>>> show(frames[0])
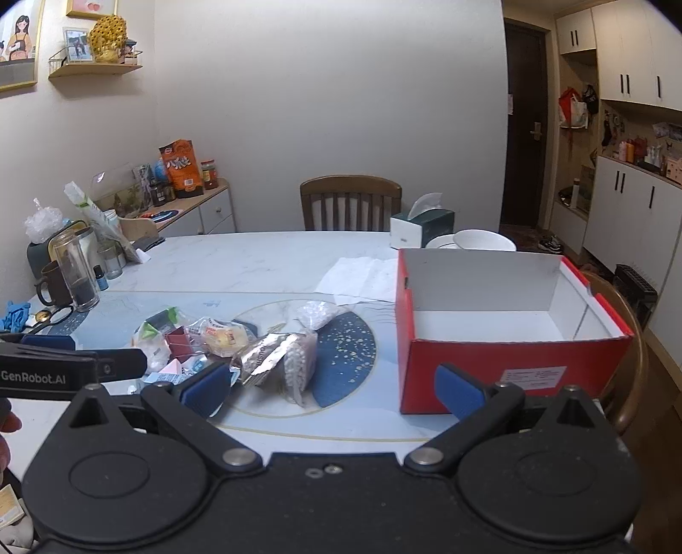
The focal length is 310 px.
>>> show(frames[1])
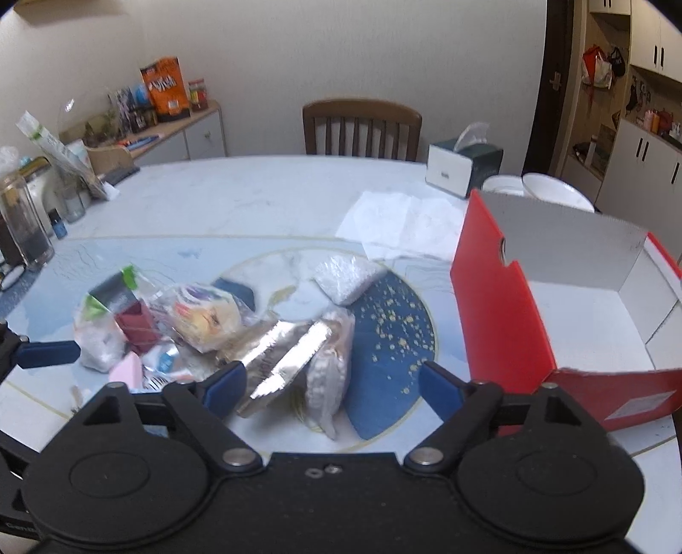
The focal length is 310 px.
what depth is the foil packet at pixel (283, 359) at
205 millimetres

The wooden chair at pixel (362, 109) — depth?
1035 millimetres

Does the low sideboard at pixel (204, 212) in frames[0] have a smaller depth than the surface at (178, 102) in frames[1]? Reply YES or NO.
NO

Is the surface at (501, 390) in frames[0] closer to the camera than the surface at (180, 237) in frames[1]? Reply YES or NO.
YES

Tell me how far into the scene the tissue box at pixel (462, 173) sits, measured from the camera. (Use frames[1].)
461 millimetres

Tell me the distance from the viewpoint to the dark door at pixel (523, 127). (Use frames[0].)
2330 millimetres

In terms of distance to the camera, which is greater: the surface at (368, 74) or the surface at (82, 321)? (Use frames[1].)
the surface at (368, 74)

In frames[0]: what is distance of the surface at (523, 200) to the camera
2684 millimetres

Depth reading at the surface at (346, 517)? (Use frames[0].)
41 millimetres

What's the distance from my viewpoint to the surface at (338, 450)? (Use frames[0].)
295 millimetres

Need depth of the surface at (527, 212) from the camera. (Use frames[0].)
2738 millimetres

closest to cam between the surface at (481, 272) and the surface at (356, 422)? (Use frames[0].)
the surface at (356, 422)

